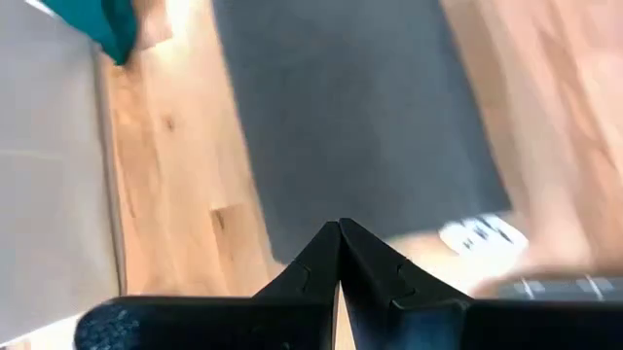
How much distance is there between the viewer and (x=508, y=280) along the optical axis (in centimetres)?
22.1

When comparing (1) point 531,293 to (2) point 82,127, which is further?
(2) point 82,127

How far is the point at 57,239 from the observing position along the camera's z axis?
10.43 inches

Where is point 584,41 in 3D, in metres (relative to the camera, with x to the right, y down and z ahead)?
(0.186, -0.094, 0.214)

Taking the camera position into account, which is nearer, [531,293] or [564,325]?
[564,325]

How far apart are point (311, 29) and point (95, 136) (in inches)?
9.65

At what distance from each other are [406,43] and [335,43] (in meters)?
0.058

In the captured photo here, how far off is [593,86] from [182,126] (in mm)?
330

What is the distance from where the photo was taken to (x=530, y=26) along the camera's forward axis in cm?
22.3

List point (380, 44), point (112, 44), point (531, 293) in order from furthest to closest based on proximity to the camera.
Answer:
point (112, 44)
point (380, 44)
point (531, 293)

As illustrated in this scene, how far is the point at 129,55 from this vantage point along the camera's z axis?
32.6cm

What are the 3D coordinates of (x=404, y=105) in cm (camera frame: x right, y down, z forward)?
(7.1, -5.7, 24.6)

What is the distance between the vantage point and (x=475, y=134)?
23.1 cm

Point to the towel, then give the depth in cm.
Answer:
(360, 116), 25.5 cm

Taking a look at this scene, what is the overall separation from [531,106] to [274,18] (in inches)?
8.64

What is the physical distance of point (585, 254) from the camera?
0.209 m

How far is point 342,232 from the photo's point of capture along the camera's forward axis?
91 mm

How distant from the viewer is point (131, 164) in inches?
12.56
